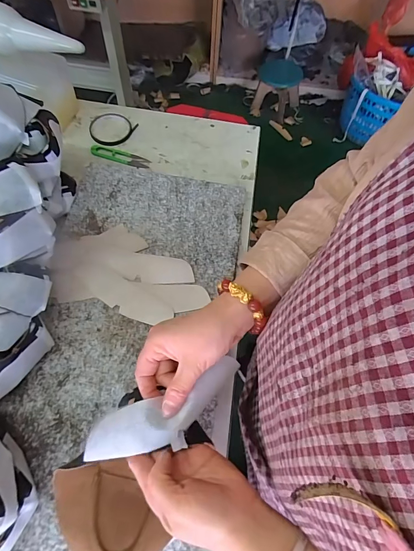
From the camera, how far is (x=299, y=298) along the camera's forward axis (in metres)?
0.230

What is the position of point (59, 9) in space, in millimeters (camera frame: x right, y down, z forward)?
(-739, -1342, 1673)

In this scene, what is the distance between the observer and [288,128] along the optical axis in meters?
1.754

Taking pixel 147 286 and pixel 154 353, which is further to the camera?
pixel 147 286

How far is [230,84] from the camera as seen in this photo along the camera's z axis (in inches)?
70.19

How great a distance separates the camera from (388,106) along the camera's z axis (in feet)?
4.765

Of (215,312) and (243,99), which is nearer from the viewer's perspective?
(215,312)

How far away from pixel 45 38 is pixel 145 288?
440 mm

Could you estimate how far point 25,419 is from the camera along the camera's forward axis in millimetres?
436

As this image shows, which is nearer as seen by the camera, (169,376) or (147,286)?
(169,376)

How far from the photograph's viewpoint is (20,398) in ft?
1.466

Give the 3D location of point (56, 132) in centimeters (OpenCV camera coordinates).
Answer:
(-21.6, -20.5, 47.7)

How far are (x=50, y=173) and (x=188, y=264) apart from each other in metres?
0.238

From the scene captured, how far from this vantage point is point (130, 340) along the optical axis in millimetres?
489

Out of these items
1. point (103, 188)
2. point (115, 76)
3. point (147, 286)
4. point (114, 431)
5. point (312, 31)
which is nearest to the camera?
point (114, 431)

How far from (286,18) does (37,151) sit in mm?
1694

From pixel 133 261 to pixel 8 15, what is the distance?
1.453ft

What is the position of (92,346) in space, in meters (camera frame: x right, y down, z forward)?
(-0.166, 0.103, 0.483)

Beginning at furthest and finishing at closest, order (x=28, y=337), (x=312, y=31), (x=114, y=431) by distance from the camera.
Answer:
(x=312, y=31)
(x=28, y=337)
(x=114, y=431)

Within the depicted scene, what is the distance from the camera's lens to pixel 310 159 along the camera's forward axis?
5.523 ft

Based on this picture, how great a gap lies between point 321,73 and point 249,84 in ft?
1.265

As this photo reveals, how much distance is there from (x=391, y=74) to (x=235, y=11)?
742 millimetres

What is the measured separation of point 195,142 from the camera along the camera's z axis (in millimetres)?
694
